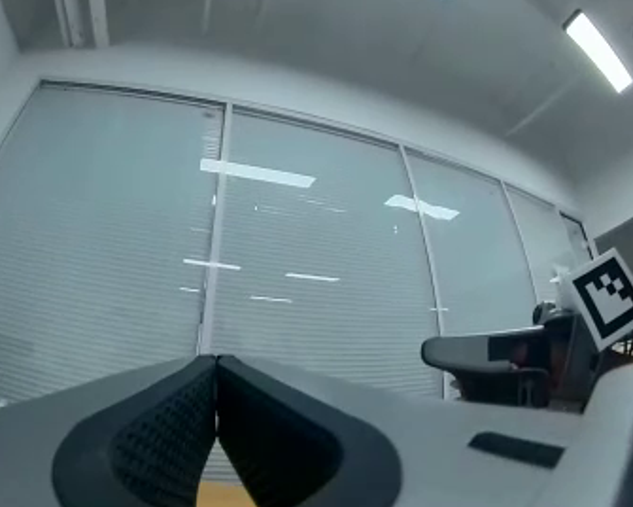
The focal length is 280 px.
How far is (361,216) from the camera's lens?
4.713 feet

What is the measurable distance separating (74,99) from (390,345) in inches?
75.70

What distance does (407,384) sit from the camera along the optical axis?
123.7 centimetres

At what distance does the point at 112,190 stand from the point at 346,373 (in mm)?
1204

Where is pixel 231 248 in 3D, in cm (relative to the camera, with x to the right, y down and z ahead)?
(-32.9, -1.6, 109.0)

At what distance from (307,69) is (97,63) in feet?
4.436

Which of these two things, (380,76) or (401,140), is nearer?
(401,140)

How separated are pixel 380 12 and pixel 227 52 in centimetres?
144.7

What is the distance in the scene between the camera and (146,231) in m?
0.952

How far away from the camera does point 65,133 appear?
0.885 m

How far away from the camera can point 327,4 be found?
1886mm

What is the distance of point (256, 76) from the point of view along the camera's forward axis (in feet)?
4.932

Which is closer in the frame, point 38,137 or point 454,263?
point 38,137

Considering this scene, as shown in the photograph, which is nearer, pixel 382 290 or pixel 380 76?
pixel 382 290

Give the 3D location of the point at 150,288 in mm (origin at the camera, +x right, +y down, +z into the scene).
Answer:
(-582, 140, 901)

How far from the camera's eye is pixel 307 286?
118.2cm

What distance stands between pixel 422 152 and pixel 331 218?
3.146 feet

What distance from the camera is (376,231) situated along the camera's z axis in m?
1.446

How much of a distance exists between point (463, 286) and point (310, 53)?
181.0 centimetres

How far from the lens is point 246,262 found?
110.1cm

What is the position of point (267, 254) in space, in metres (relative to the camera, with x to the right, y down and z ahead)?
(-0.195, 0.005, 1.151)
